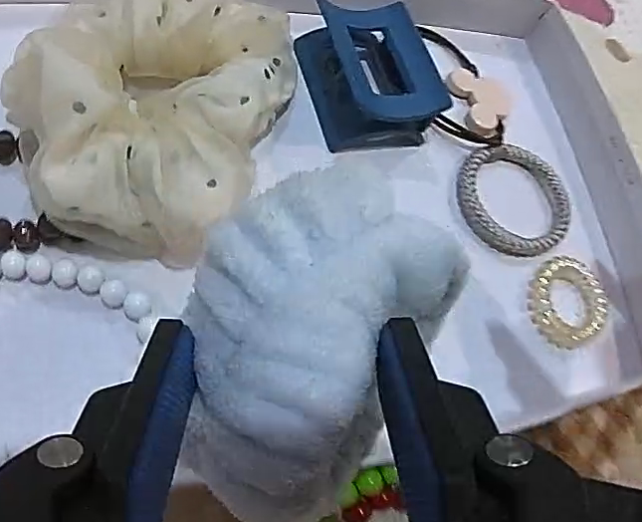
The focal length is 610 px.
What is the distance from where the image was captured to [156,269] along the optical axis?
212mm

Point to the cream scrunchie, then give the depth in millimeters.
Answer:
(142,107), 201 millimeters

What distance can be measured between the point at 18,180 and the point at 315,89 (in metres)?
0.131

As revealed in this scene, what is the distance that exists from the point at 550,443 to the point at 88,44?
235 millimetres

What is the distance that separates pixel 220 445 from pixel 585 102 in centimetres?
26.7

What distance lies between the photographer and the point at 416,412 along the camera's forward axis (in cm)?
9.1

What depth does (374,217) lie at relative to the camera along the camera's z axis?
0.393 ft

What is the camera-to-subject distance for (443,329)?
23.7cm

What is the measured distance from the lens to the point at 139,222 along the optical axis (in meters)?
0.192

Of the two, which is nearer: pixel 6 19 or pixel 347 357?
pixel 347 357

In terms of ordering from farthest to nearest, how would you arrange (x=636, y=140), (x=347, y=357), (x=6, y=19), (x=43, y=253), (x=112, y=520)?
(x=636, y=140), (x=6, y=19), (x=43, y=253), (x=347, y=357), (x=112, y=520)

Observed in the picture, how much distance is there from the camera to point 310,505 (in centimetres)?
11.8

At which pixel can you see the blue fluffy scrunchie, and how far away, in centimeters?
(318, 316), 10.8 centimeters

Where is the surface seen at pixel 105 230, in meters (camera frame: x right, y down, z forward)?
(-0.070, -0.009, 0.191)

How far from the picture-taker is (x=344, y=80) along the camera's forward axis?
0.825ft

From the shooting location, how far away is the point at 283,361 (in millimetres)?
106

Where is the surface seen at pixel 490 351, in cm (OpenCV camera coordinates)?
(6.8, 3.7, 24.0)

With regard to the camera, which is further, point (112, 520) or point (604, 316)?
point (604, 316)

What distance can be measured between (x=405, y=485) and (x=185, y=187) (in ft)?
0.431
